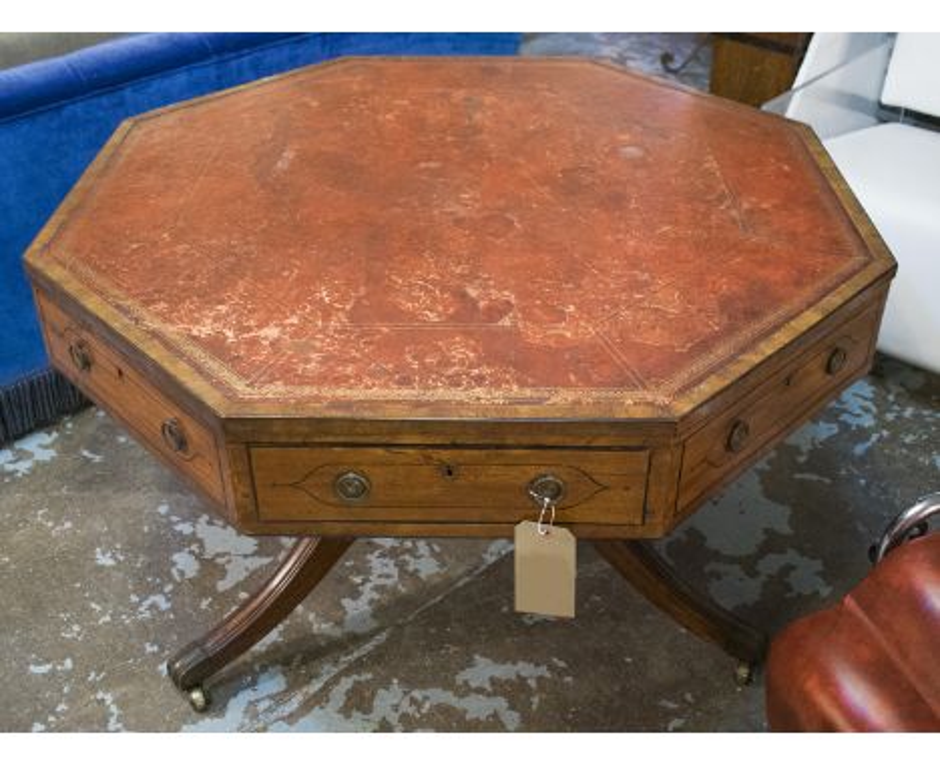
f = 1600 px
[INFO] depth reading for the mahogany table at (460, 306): 1.99 m
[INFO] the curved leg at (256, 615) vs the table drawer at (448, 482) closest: The table drawer
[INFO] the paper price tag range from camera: 1.90 m
